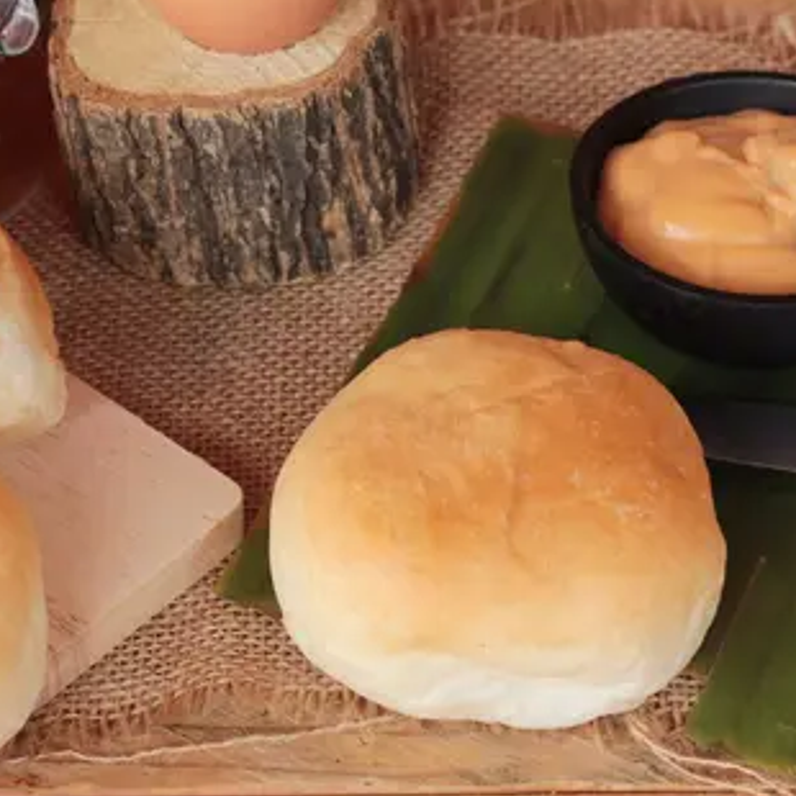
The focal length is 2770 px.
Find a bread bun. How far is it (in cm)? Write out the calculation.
Location: (496, 532)
Opposite edges: (270, 522), (722, 543)
Size in the image = √((722 − 270)² + (543 − 522)²) = 452 px
Actual size ≈ 8.7 cm
Distance = focal length × actual size ÷ size in the image = 2770 × 8.7 ÷ 452 = 53.3 cm
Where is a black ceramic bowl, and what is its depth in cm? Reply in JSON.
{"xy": [745, 311], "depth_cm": 57.8}
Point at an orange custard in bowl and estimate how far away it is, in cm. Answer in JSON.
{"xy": [753, 201], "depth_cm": 58.2}
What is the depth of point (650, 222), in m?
0.589
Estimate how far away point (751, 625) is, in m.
0.563
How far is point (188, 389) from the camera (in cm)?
61.7
